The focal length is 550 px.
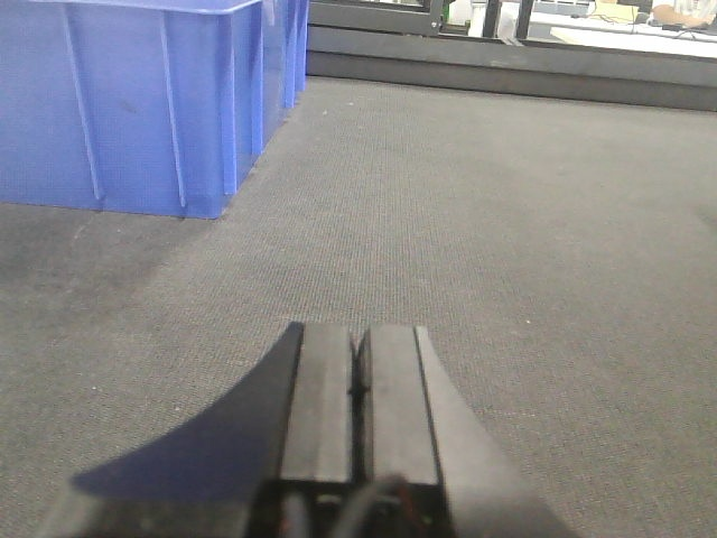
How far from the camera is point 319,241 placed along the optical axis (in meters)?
0.442

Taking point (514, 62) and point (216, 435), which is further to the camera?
point (514, 62)

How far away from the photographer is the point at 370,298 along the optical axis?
378mm

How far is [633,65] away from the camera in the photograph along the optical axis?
96.6 centimetres

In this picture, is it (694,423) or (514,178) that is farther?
(514,178)

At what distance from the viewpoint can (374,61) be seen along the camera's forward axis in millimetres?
970

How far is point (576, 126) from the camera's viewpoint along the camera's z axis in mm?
832

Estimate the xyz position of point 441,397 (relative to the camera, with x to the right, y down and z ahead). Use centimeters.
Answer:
(1.6, 2.4, 8.9)

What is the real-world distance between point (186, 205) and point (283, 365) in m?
0.370

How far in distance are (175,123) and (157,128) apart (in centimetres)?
1.3

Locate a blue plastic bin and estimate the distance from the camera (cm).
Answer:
(136, 101), 41.0 cm

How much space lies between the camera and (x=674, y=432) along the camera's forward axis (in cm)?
29.3

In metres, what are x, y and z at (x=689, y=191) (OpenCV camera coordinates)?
(0.390, -0.060, 0.631)

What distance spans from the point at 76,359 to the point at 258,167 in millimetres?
324

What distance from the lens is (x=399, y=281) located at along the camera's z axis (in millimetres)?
397

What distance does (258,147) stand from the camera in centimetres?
58.3

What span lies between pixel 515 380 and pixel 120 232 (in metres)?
0.303

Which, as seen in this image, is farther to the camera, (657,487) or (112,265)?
(112,265)
